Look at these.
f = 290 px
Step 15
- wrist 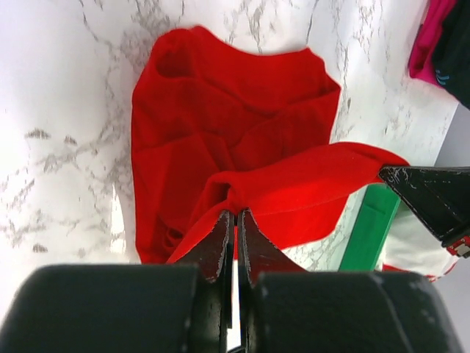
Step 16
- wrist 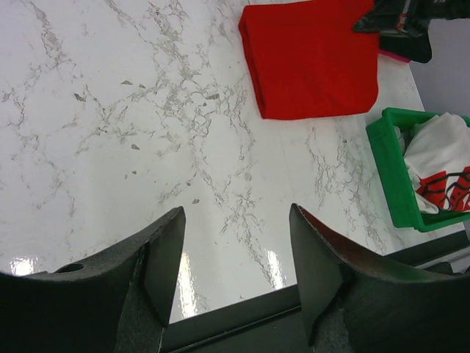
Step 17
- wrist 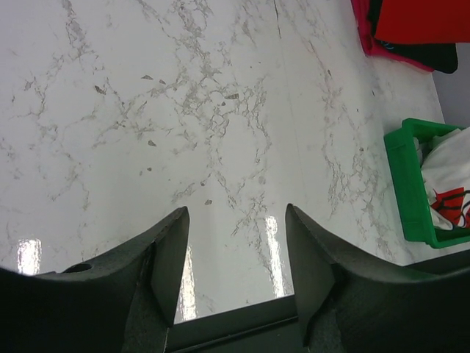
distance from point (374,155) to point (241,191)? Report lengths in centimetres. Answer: distance from point (374,155) to point (241,191) is roughly 31.6cm
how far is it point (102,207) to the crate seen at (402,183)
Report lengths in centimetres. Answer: Measured in 3D, the distance from point (102,207) to the crate seen at (402,183) is 52.9cm.
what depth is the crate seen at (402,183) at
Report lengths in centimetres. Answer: Along the camera's viewing axis, the crate seen at (402,183) is 55.7cm out.
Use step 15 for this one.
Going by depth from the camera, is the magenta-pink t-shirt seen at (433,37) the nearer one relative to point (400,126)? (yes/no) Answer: yes
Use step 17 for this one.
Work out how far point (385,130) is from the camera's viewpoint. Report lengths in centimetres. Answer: Seen from the camera, point (385,130) lies at a depth of 60.6cm.
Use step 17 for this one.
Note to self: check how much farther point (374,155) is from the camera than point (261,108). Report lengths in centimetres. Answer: Relative to point (261,108), point (374,155) is further back by 11.0cm.
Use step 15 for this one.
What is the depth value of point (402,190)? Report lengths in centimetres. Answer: The depth of point (402,190) is 27.1cm.
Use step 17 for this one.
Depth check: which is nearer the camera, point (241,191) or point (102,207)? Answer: Measured from the camera, the closer of point (241,191) and point (102,207) is point (102,207).
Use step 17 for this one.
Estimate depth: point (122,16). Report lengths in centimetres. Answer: From where the picture was taken, point (122,16) is about 38.1cm away.
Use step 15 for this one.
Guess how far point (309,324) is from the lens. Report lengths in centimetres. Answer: Relative to the camera, point (309,324) sits at a depth of 3.0cm.
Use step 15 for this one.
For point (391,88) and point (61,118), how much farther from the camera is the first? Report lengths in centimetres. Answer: Compared with point (61,118), point (391,88) is farther from the lens by 23.8cm.
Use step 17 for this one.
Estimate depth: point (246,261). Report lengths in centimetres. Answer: In camera coordinates, point (246,261) has a depth of 38.8cm.
